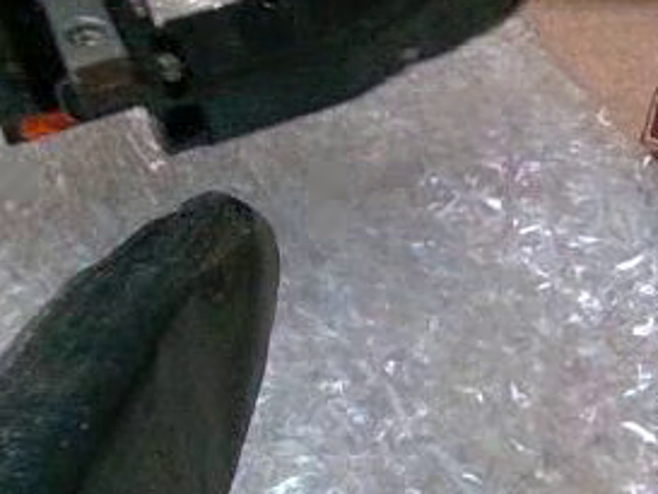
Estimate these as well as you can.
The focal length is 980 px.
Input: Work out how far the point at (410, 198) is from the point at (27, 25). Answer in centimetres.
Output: Best guess: 7.8 centimetres.
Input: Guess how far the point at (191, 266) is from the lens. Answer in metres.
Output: Looks like 0.085 metres.
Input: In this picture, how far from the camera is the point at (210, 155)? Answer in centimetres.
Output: 21.9 centimetres or so.
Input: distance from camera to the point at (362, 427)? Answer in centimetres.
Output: It's 16.2 centimetres away.
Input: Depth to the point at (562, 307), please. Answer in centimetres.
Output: It's roughly 17.3 centimetres from the lens.
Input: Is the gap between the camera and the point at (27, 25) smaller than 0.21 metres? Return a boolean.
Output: True
